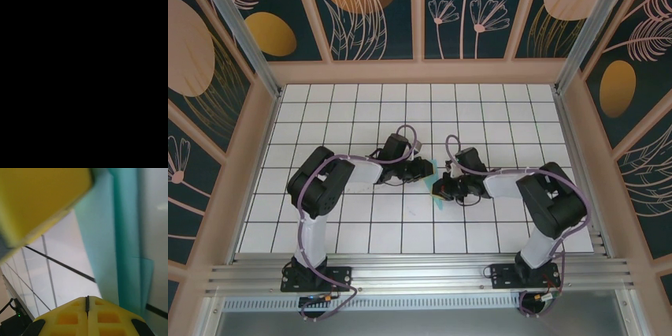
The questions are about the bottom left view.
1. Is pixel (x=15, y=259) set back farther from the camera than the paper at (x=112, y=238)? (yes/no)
Yes
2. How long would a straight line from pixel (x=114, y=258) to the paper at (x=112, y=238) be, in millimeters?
That's roughly 12 mm.
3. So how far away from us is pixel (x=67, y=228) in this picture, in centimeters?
Around 11.8 cm.
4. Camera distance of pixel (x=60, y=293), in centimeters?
The camera is 17.1 cm from pixel (x=60, y=293).
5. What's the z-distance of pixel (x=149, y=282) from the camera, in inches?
Roughly 2.8 in.
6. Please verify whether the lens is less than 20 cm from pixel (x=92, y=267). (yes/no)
Yes
